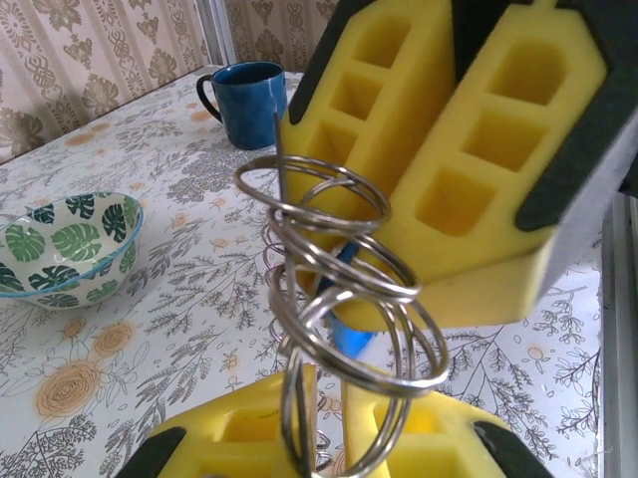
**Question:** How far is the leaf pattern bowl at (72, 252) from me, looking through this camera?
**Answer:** Approximately 34.7 centimetres.

